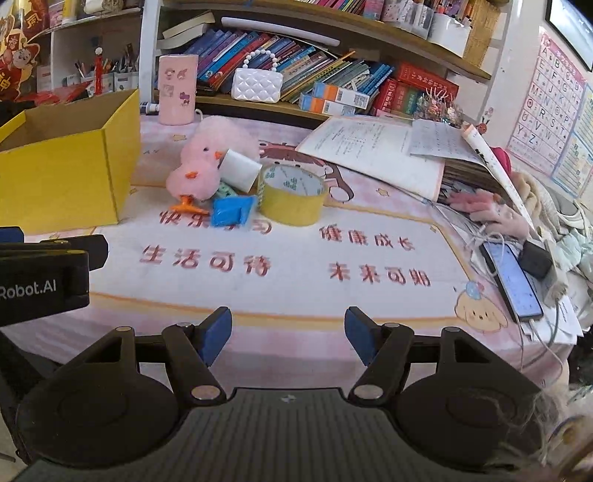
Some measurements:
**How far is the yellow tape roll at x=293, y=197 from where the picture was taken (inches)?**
12.4 inches.

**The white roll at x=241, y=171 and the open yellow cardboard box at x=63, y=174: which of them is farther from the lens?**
The white roll.

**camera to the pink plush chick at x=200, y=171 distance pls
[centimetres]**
28.3 centimetres.

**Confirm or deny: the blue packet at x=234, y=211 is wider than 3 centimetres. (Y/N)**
Y.

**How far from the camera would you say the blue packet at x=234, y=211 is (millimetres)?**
308 millimetres.

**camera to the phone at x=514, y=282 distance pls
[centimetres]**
31.8 centimetres.

